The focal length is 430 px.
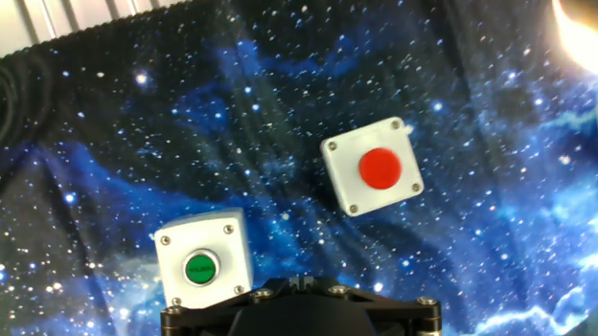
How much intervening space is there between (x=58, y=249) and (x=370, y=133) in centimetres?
31.7

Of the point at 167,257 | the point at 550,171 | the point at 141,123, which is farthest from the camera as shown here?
the point at 550,171

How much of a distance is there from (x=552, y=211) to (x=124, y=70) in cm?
45.5

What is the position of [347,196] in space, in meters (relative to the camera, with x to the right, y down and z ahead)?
(0.042, 0.025, 0.371)

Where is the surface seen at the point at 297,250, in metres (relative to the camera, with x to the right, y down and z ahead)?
(-0.001, 0.083, 0.436)

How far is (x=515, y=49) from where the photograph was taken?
0.442 meters

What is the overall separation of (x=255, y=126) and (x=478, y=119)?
0.746 ft

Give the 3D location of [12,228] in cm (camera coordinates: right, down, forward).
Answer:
(-27.5, 5.8, 41.9)

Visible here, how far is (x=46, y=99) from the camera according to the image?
0.411 meters

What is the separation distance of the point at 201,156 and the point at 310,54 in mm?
147

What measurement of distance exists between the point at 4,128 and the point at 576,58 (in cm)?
56.8

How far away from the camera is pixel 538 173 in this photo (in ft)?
1.470

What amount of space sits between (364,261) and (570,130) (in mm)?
254

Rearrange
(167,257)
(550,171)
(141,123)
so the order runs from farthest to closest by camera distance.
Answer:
(550,171) → (141,123) → (167,257)

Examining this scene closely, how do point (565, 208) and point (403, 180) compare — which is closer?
point (403, 180)

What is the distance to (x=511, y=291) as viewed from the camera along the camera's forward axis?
45.0 centimetres

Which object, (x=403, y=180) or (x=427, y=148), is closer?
(x=403, y=180)

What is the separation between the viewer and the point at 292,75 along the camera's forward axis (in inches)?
16.90

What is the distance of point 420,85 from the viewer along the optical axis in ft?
1.435

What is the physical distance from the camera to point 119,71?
0.419 metres

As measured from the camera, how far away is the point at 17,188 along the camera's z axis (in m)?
0.417

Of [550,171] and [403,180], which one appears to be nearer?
[403,180]

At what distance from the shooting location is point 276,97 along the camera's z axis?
0.429 m
